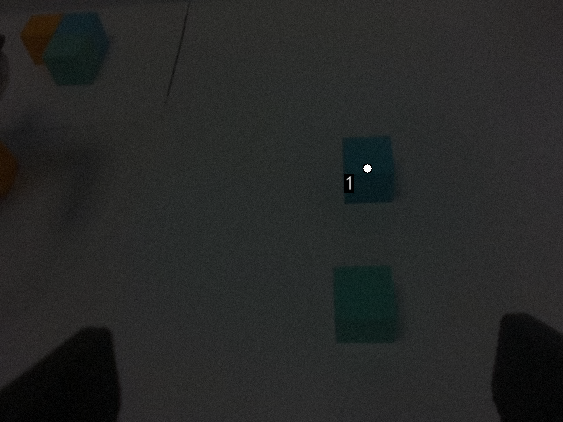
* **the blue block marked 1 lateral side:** right
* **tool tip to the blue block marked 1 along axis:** 26 centimetres
